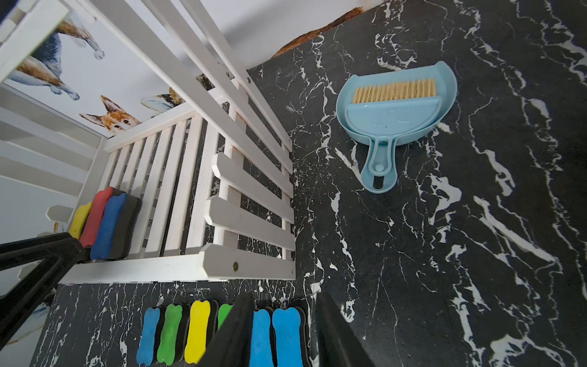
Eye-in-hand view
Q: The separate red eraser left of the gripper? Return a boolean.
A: true
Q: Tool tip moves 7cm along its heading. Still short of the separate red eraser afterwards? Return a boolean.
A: true
